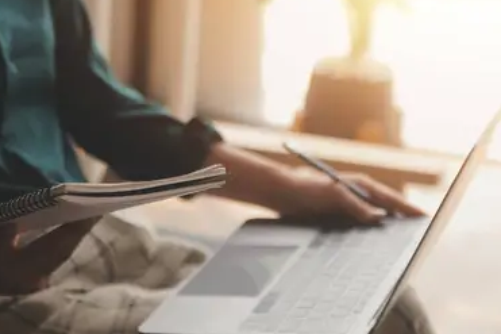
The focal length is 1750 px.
When the spiral notebook at (80, 203) and the laptop at (309, 272) are compared by camera distance, the farther is the laptop.
Seen from the camera, the pen at (330, 173) lies at a depth of 152 centimetres.
